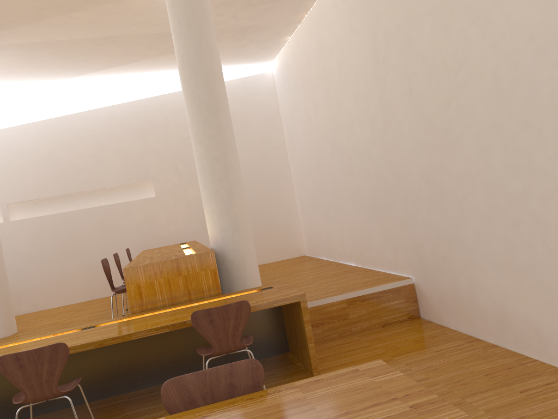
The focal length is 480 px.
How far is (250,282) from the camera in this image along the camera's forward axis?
4631mm

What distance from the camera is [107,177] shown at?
743cm

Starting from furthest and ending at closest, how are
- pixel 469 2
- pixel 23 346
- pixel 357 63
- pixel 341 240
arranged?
pixel 341 240
pixel 357 63
pixel 23 346
pixel 469 2

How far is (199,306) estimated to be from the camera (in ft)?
12.2

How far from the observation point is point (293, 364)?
383cm

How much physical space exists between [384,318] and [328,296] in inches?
22.3

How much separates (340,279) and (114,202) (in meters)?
4.19

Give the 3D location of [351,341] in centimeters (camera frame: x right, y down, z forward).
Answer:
(62, 113, 415)

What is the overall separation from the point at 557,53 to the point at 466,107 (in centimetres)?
82

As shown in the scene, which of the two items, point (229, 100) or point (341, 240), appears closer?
point (341, 240)

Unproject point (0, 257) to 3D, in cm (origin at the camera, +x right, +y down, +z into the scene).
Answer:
(-316, 55, 548)

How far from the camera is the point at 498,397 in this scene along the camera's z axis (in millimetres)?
2664

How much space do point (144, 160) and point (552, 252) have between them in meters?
6.11

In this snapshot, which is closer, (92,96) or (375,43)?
(375,43)

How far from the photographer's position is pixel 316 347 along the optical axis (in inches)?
164

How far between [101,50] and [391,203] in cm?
411

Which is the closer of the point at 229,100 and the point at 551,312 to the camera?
the point at 551,312

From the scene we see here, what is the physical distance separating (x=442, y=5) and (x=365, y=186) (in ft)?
7.14

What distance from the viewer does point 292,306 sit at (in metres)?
3.76

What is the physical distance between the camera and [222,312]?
3096 mm

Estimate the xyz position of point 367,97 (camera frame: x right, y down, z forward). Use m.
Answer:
(0.88, -1.11, 4.78)

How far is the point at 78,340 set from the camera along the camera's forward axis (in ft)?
10.7

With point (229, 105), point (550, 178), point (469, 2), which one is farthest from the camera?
point (229, 105)
